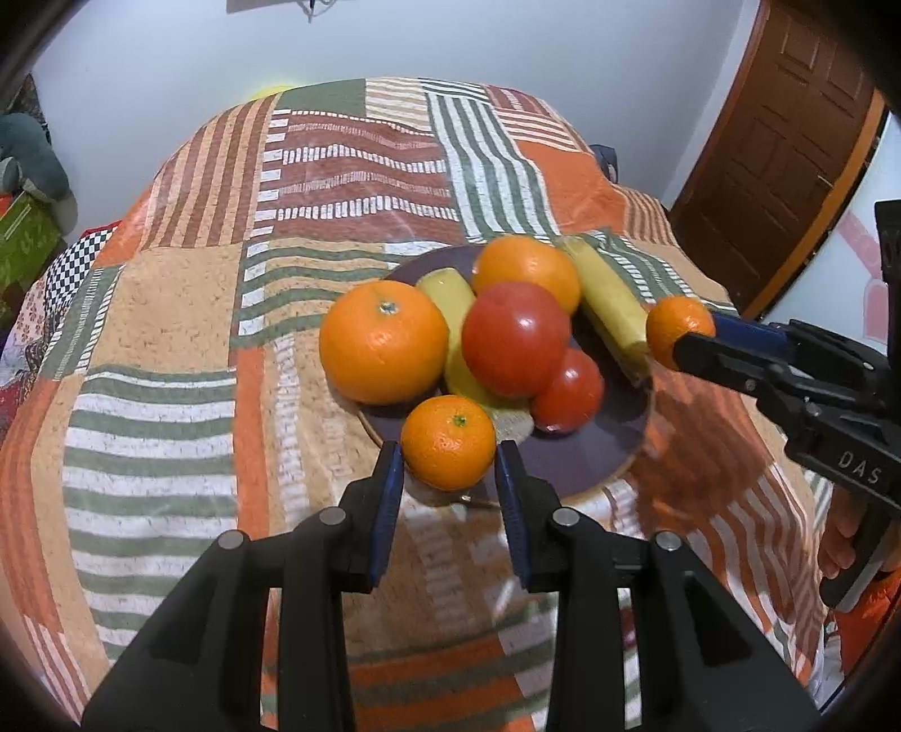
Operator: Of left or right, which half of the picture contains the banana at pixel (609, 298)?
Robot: right
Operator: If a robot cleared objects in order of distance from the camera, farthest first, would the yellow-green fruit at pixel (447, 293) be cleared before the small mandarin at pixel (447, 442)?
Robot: yes
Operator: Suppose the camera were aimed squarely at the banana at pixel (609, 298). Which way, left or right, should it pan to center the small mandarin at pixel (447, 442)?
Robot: left
